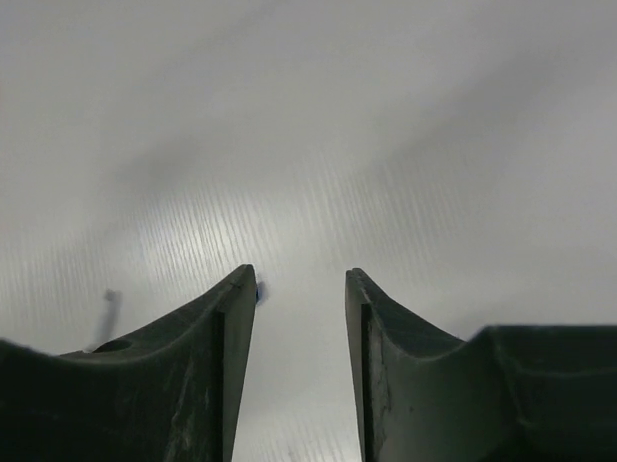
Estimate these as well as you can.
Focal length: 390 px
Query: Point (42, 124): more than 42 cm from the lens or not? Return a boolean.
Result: False
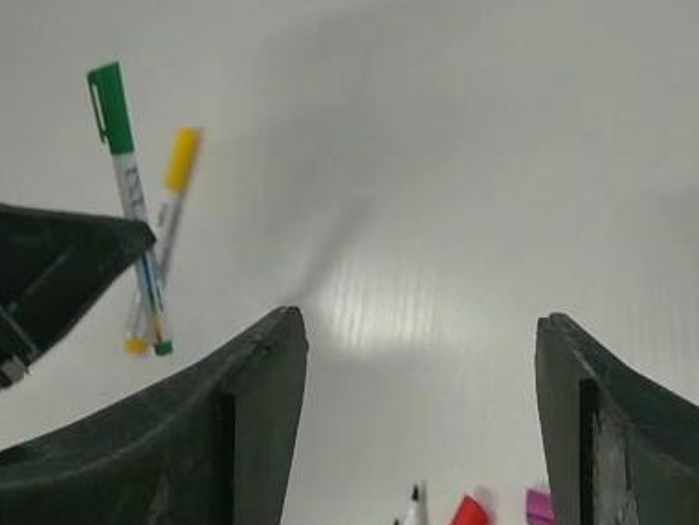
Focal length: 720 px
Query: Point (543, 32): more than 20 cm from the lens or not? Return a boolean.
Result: True
